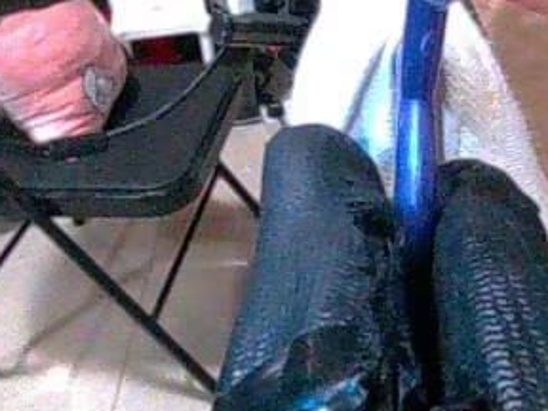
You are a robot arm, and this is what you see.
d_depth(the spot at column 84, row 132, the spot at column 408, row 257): 991 millimeters
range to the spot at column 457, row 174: 84 millimeters
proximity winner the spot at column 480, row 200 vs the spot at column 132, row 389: the spot at column 480, row 200
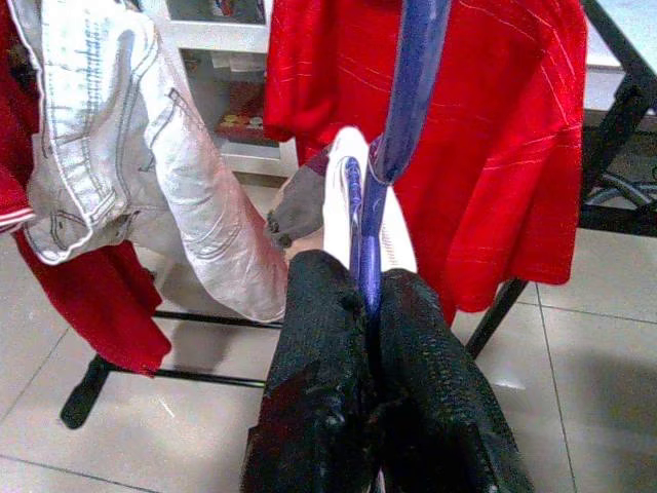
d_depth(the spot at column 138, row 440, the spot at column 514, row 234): 445 millimeters
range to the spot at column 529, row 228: 383 millimeters
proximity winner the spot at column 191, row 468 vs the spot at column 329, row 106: the spot at column 329, row 106
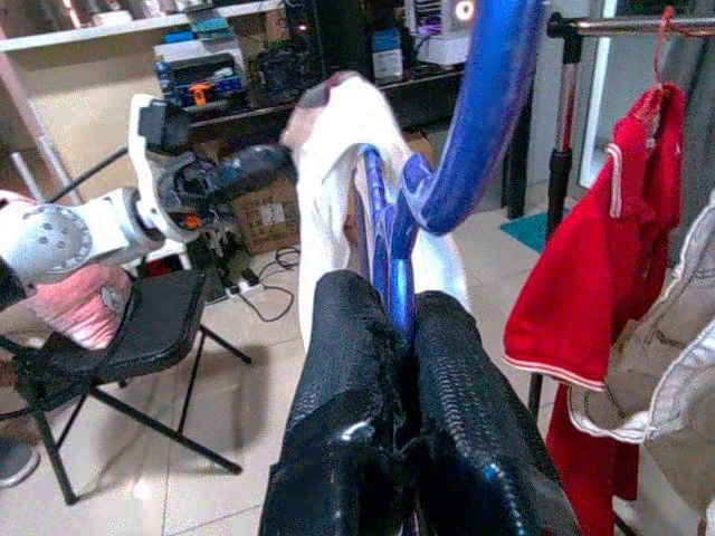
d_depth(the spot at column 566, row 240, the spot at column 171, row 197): 105 millimeters
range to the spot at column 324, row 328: 73 millimeters
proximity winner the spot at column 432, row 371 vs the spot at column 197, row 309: the spot at column 432, row 371
